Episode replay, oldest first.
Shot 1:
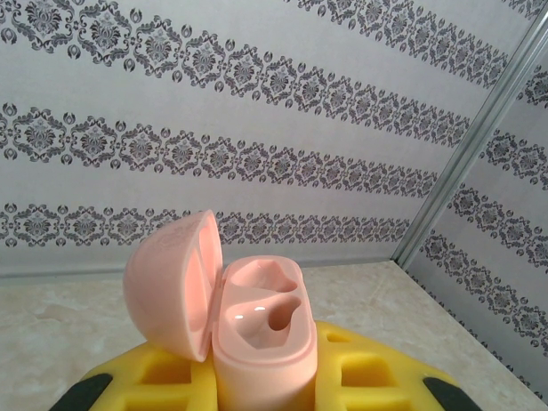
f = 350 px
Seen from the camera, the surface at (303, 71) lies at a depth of 53.5 cm.
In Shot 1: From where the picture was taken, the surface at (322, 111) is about 59.2 cm away.
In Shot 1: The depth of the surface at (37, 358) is 38.8 cm.
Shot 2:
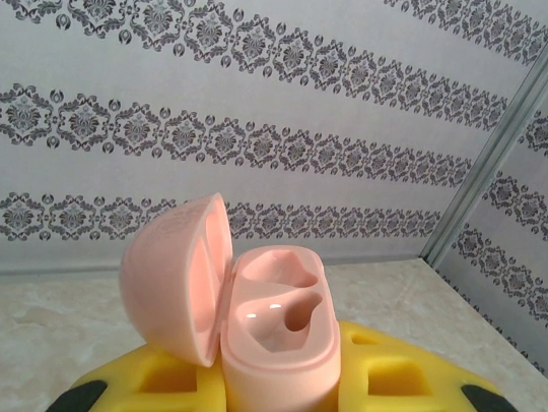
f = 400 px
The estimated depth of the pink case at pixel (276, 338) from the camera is 7.9 cm.
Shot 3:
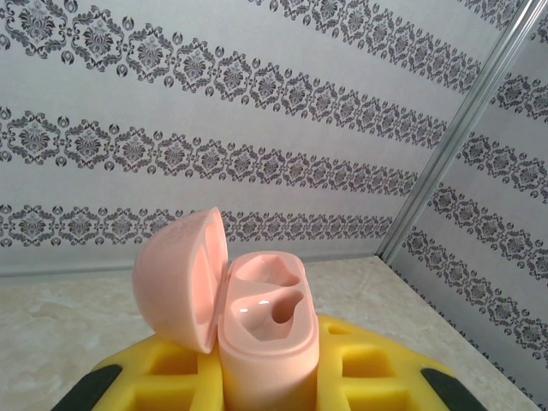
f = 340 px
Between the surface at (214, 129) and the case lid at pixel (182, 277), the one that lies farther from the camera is the surface at (214, 129).
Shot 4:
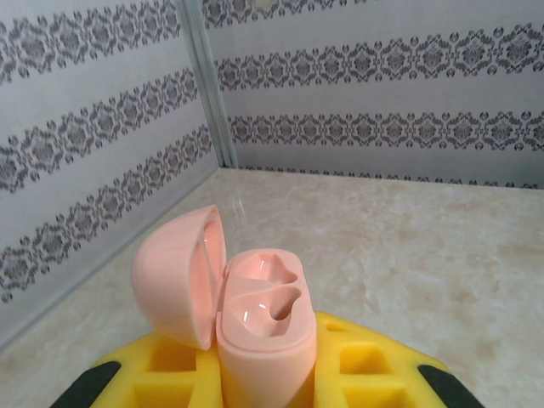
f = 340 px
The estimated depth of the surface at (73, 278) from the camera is 55.9 cm.
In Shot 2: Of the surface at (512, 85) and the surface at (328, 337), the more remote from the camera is the surface at (512, 85).
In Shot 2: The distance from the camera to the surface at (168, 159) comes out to 53.4 cm.
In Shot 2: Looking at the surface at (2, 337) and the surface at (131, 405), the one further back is the surface at (2, 337).
